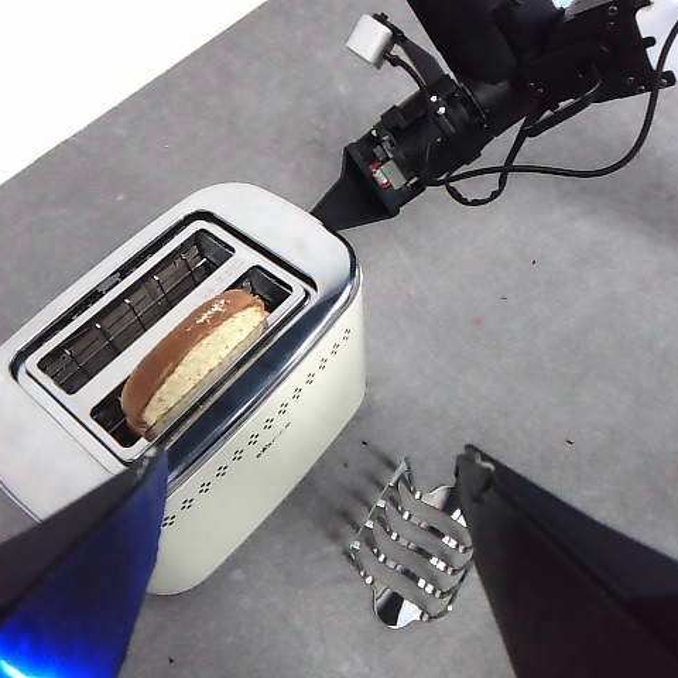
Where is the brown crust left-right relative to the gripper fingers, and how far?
Left 9 cm
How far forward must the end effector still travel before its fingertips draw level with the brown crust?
19 cm
